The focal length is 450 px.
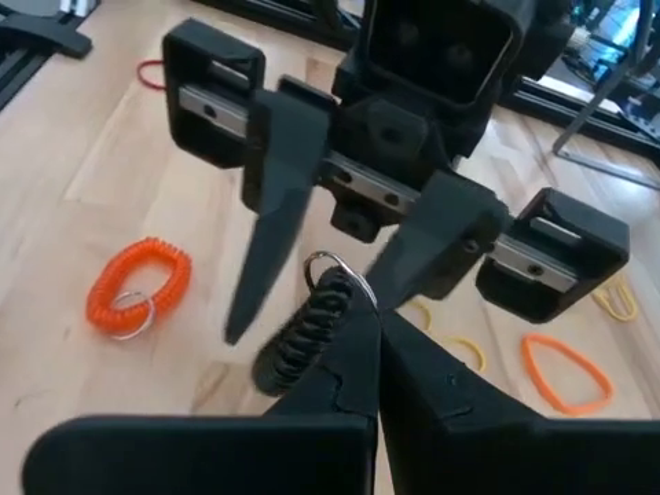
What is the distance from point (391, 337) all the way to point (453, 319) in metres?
0.219

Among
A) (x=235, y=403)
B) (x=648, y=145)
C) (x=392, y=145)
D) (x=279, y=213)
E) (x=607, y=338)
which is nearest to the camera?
(x=279, y=213)

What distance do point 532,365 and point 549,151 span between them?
0.342m

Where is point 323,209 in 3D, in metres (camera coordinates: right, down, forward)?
(-0.004, -0.027, 0.323)

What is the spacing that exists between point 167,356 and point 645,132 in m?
0.727

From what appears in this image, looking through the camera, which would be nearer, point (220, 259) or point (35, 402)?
point (35, 402)

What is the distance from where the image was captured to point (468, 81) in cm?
15.3

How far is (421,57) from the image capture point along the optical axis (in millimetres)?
153

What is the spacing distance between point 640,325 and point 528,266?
270 millimetres

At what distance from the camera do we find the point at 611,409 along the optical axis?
11.22 inches

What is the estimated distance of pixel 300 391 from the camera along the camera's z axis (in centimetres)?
6.5

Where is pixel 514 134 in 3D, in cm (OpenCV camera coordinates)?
(22.3, -13.7, 53.1)

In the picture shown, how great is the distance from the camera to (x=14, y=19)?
1.101ft

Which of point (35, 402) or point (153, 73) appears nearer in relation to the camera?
point (35, 402)

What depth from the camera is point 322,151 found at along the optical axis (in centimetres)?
15.2

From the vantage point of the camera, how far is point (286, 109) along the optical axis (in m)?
0.150

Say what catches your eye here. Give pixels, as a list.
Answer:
- black coiled band (307, 334)

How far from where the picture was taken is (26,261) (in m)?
0.223
